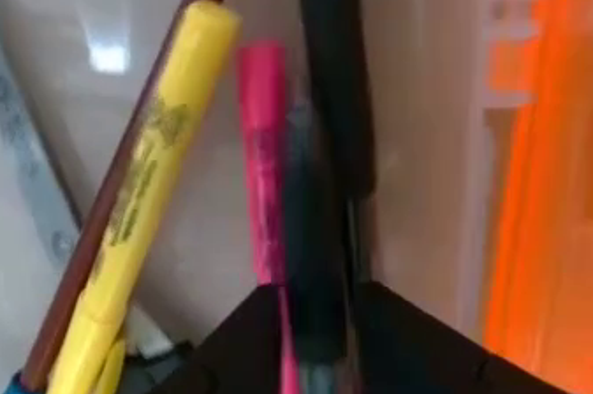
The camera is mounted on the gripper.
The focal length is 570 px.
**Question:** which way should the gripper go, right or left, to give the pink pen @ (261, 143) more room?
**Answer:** right

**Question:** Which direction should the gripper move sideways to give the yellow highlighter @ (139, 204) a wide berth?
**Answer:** right

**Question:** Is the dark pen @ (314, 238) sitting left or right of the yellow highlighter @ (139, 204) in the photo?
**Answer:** right

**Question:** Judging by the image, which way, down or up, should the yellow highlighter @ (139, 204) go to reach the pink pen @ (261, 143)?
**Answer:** up

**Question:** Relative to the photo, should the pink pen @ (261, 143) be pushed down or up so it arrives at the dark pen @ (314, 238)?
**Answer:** down

